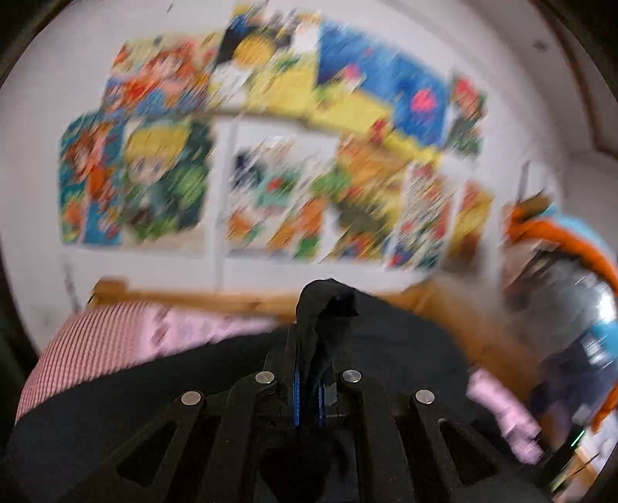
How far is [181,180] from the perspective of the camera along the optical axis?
0.532 meters

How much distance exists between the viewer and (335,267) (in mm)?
730

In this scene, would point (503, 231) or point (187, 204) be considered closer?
point (187, 204)

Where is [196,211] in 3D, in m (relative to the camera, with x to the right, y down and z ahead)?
(-0.292, -0.149, 0.573)

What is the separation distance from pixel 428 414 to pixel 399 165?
2.357 feet

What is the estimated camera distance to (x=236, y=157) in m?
0.541

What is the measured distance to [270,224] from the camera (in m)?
0.634

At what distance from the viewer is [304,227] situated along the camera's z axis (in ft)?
2.156

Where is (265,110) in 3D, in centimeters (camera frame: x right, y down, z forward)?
(-10.1, -39.3, 49.7)

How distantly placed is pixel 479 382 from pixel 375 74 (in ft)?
2.819

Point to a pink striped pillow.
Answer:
(85, 348)

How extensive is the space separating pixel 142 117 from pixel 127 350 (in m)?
0.570

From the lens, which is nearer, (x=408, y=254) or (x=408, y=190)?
(x=408, y=190)

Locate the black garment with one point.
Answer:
[328,305]

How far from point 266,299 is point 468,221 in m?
0.813

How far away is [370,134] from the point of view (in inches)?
22.67

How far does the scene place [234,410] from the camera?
6.1 centimetres

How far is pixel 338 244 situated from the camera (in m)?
0.700

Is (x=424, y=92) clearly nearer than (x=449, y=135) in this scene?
Yes
